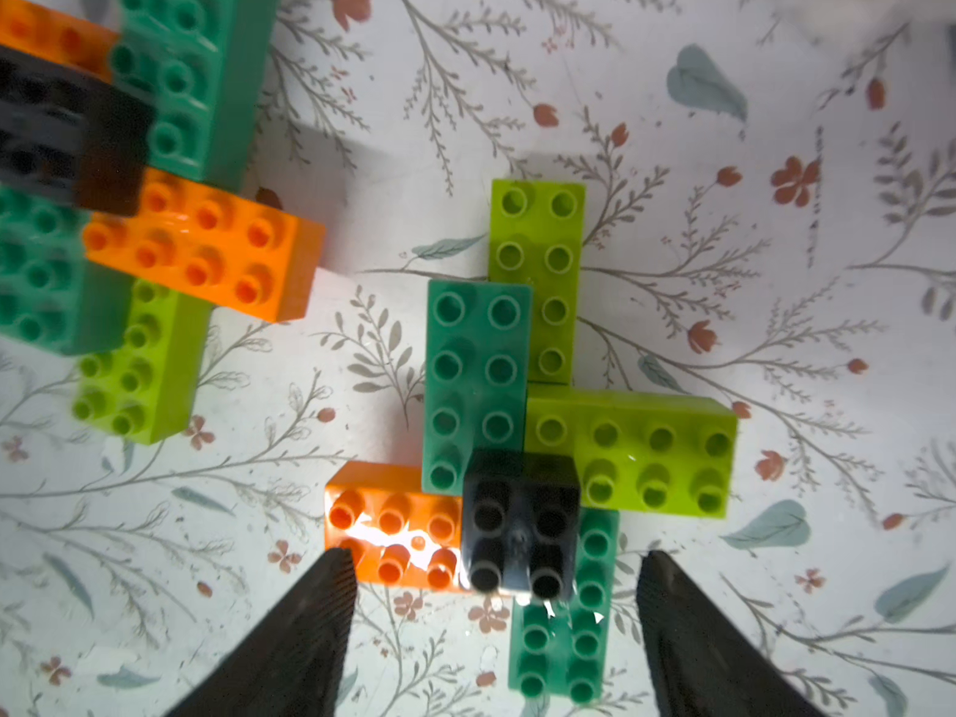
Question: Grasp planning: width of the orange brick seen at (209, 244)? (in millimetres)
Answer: 32 millimetres

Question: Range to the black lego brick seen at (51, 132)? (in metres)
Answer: 0.107 metres

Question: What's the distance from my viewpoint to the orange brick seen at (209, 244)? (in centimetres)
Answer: 12.7 centimetres

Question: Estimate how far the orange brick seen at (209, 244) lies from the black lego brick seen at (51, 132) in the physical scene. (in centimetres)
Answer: 4.2 centimetres

